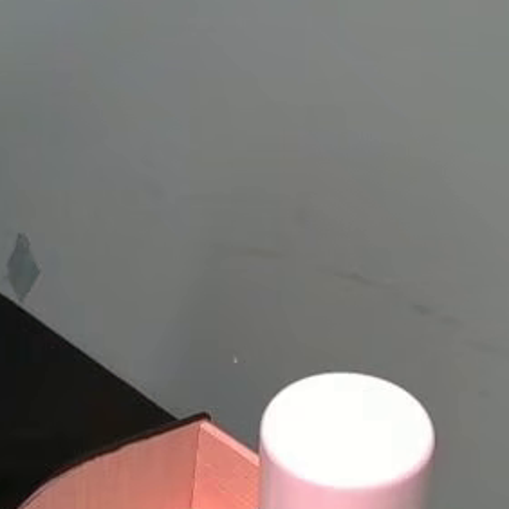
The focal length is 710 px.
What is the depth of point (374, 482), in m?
0.12
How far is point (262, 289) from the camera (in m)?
0.52
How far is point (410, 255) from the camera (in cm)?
42.8
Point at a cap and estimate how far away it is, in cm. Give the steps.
Pixel: (347, 437)
Edge pixels: (261, 469), (429, 473)
Span in the image = √((429 − 261)² + (473 − 469)²) = 168 px
Actual span ≈ 3.1 cm
Distance = focal length × actual span ÷ span in the image = 710 × 3.1 ÷ 168 = 13.1 cm
